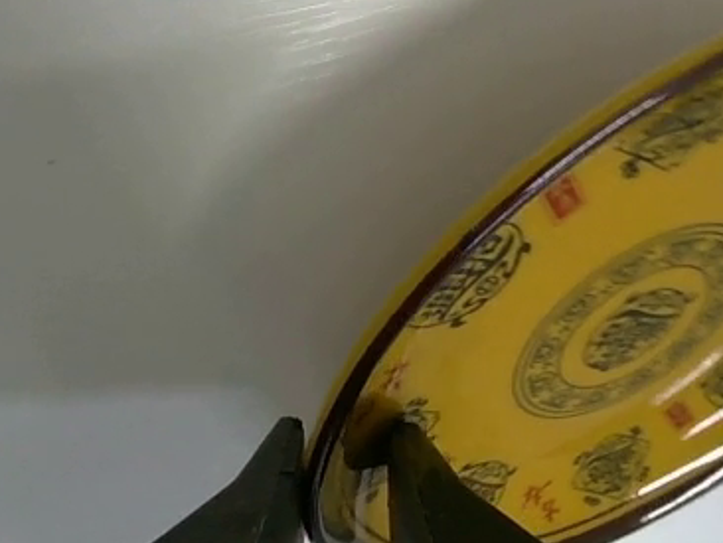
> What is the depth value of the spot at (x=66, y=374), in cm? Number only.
14.3
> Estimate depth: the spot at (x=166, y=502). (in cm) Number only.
16.4
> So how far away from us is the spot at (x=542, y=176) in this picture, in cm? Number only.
11.4
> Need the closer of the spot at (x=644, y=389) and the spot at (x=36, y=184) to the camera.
spot at (x=36, y=184)
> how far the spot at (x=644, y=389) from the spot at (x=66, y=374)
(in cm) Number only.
12.2
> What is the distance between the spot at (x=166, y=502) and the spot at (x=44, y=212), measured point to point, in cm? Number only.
7.0
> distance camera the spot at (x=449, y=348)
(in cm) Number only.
14.0
